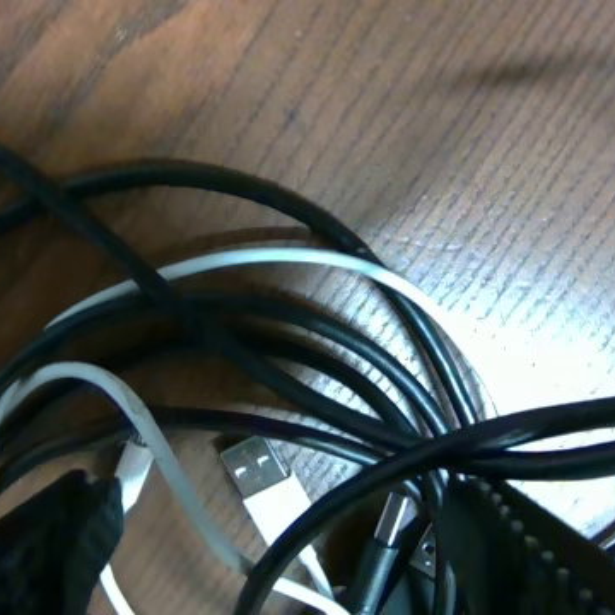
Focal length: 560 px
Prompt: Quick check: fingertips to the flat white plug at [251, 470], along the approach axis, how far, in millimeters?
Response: About 32 mm.

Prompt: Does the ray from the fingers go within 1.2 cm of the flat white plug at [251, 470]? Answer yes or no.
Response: No.

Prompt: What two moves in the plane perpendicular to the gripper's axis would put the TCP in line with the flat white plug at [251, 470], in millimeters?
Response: Left: 7 mm, then down: 22 mm.

